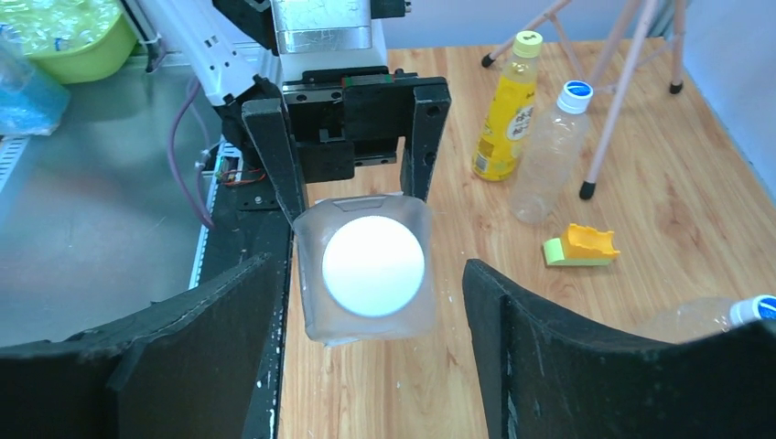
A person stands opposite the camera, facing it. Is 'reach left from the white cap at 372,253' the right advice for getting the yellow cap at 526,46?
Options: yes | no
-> yes
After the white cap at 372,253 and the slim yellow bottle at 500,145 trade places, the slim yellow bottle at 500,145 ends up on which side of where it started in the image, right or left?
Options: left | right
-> left
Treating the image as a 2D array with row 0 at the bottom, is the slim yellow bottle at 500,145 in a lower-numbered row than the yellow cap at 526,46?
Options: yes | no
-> yes
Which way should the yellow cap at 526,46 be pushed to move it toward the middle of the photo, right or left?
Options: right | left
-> left
